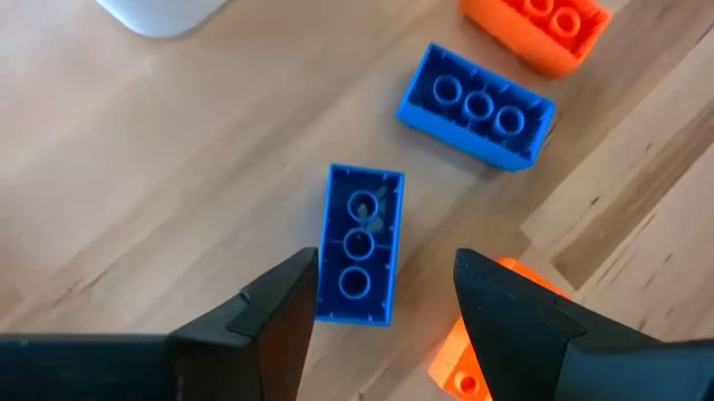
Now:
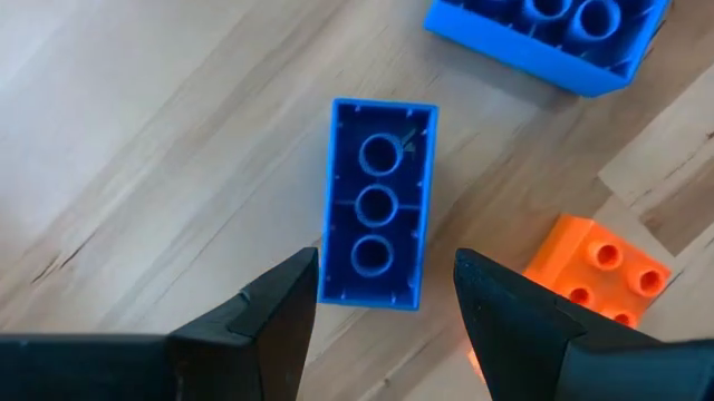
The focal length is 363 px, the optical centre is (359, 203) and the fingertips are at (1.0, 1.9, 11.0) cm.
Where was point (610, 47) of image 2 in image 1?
[519, 139]
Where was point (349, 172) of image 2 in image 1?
[339, 218]
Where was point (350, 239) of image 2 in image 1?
[338, 269]
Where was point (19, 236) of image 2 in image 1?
[44, 265]
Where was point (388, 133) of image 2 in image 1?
[369, 190]
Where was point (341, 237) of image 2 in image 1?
[332, 268]
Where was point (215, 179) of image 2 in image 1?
[227, 221]
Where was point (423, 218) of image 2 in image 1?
[393, 254]
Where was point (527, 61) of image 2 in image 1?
[466, 145]
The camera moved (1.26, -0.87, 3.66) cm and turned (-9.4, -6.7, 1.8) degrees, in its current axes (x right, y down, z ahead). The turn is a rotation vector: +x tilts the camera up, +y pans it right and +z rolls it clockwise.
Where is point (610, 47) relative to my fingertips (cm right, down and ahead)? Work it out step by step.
Same point in image 1: (519, 139)
Lens distortion: small
Corrected for the turn = (519, 139) rotated by (9.4, 6.7, -1.8) degrees = (579, 62)
Shift in x = 579 - 610 = -31 px
Pixels from centre = 579 - 359 = 220 px
Depth = (focal length * move right - pixels from centre * move ahead) / shift = (363 * 1.26 - 220 * 3.66) / (-31) = (457.38 - 805.2) / (-31) = -347.82 / (-31) = 11.2 cm
Right of the camera ~ 7.9 cm
Down from the camera ~ -4.9 cm
From the fingertips = (right, down, depth) - fingertips = (7.9, -4.9, 11.2) - (1.0, 1.9, 11.0) = (6.9, -6.8, 0.2) cm
Between the fingers? no
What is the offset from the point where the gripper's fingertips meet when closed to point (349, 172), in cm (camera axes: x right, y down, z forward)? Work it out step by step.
Same point in image 1: (339, 218)
Lens distortion: small
Corrected for the turn = (339, 218) rotated by (9.4, 6.7, -1.8) degrees = (381, 158)
Shift in x = 381 - 349 = 32 px
Pixels from centre = 381 - 359 = 22 px
Depth = (focal length * move right - pixels from centre * move ahead) / shift = (363 * 1.26 - 22 * 3.66) / 32 = (457.38 - 80.52) / 32 = 376.86 / 32 = 11.8 cm
Right of the camera = (x - centre x) * depth / focal length = (349 - 359) * 11.8 / 363 = -0.3 cm
Down from the camera = (y - centre y) * depth / focal length = (172 - 203) * 11.8 / 363 = -1.0 cm
From the fingertips = (right, down, depth) - fingertips = (-0.3, -1.0, 11.8) - (1.0, 1.9, 11.0) = (-1.3, -2.9, 0.8) cm
Between the fingers? no
